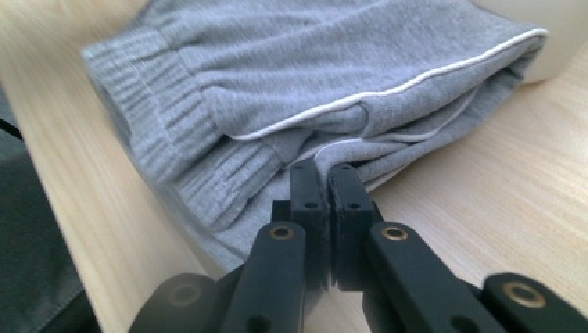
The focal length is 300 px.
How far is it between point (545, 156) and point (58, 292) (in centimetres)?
41.3

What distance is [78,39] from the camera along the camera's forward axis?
272 millimetres

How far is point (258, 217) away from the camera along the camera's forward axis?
0.432 feet

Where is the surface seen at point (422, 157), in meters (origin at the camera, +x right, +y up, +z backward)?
(0.072, 0.005, -0.169)

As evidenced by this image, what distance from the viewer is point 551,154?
0.16 metres

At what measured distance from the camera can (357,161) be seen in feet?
0.43

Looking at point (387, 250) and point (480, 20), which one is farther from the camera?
point (480, 20)

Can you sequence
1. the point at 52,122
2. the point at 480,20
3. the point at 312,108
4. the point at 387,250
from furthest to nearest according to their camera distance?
the point at 52,122, the point at 480,20, the point at 312,108, the point at 387,250

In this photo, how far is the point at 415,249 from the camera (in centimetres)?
6.5

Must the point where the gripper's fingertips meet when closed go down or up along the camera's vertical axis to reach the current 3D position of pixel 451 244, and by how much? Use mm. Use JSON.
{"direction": "down", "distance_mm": 31}

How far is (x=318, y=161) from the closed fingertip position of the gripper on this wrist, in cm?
1.0

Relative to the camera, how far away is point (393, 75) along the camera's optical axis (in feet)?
0.44

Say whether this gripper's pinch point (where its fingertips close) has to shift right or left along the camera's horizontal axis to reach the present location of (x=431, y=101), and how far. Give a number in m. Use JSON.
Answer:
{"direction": "right", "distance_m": 0.047}

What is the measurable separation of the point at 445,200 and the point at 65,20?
1.210 ft

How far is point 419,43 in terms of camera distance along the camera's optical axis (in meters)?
0.15

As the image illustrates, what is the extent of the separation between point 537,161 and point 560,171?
11 mm

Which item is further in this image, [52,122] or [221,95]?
[52,122]

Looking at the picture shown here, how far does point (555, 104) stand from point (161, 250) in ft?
0.78

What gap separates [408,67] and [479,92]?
2.03 inches

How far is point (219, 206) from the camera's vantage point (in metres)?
0.13

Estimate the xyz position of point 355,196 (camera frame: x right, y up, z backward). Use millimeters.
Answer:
(17, -8, -84)

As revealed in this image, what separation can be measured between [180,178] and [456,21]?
6.12 inches

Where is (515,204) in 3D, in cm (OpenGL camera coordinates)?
(11.1, -1.9, -15.0)

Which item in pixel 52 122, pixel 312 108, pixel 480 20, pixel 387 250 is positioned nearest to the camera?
pixel 387 250

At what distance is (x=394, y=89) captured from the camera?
11.9 centimetres

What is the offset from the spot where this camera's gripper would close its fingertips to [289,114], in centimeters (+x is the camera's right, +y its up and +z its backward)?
(-1.1, 2.8, -1.4)
